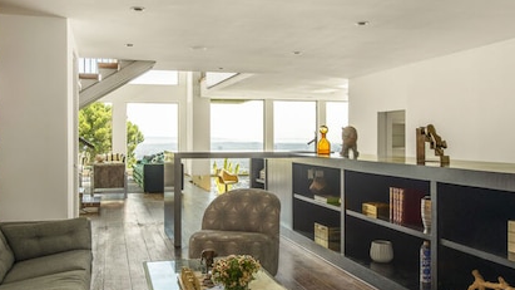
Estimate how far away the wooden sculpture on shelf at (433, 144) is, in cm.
409.0
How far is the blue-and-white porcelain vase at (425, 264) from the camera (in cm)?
398.0
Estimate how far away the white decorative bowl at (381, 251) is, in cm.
470.3
